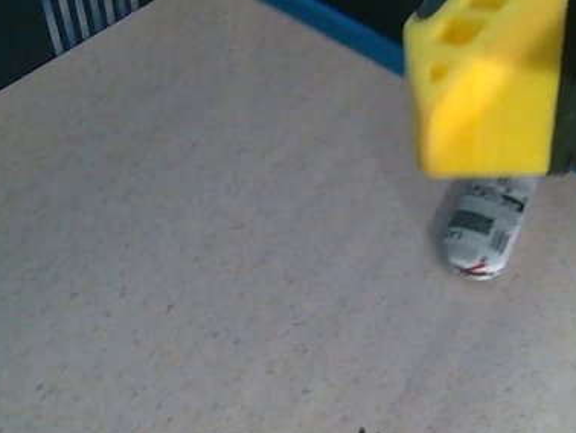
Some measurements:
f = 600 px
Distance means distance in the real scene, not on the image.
The spot at x=352, y=317 and the spot at x=451, y=246: distance?
0.112 meters
Roughly how far is the spot at x=179, y=430 from the spot at x=75, y=319 in the actual scene?
0.122 meters
Need the closer of the spot at x=422, y=420 and the spot at x=336, y=16 to the camera.
The spot at x=422, y=420
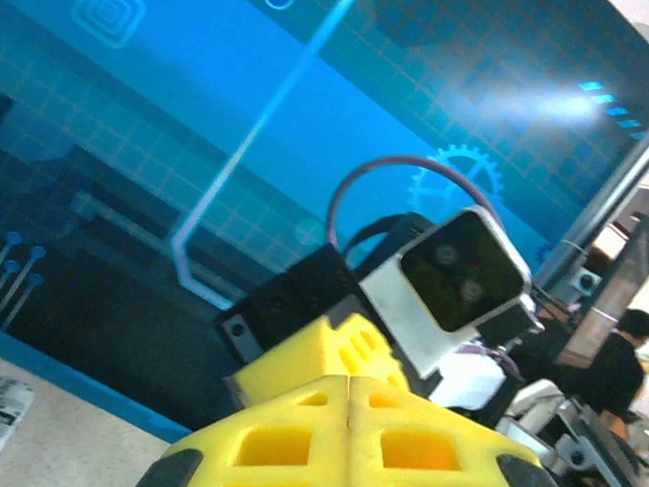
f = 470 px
The spot at x=284, y=446 and the spot at x=367, y=184: distance?
0.654 meters
Roughly how far is the spot at x=613, y=480 from the spot at x=509, y=330 in the actual scene?
0.564 meters
Need the closer of the spot at x=400, y=35 and the spot at x=306, y=317 to the camera.
The spot at x=306, y=317
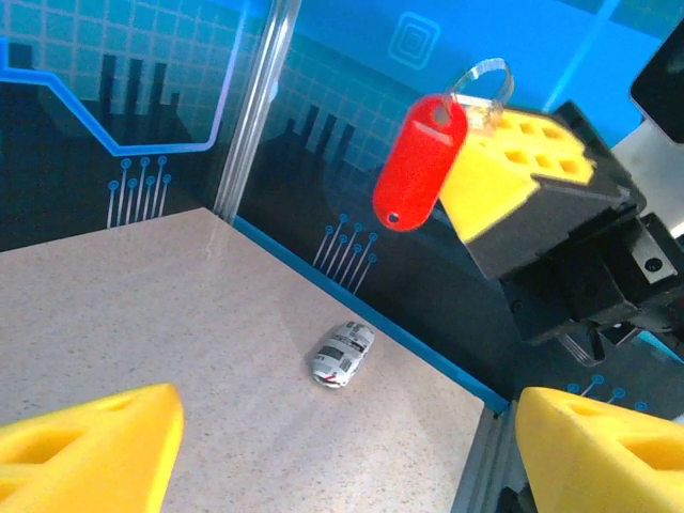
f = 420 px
The spot at x=606, y=304 and the spot at x=385, y=233: distance?
0.651 meters
Roughly how far is the spot at x=326, y=466 from the spot at x=332, y=26 in the actual scene?
0.719 meters
Need the closer of the spot at x=641, y=83 and the spot at x=385, y=233 to the camera.
The spot at x=641, y=83
